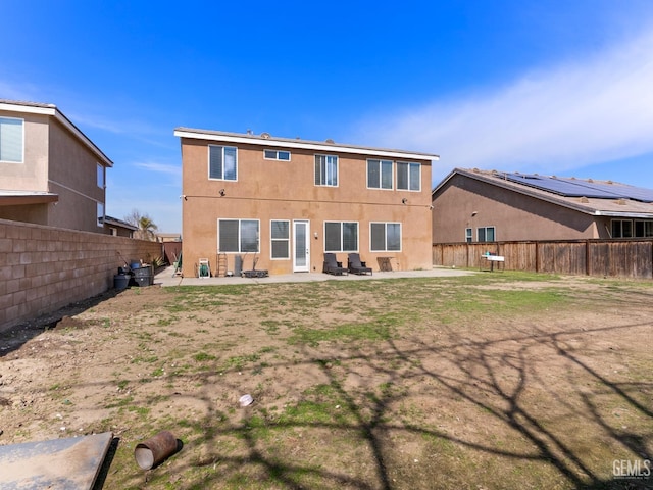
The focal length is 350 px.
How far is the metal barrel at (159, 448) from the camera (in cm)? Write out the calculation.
Opposite edges: (136, 463), (175, 435)
True size ≈ 30.0 cm
Size in the image = √((175 − 136)² + (463 − 435)²) = 48 px
Depth = focal length × true size ÷ size in the image = 350 × 30.0 ÷ 48 = 218.8 cm
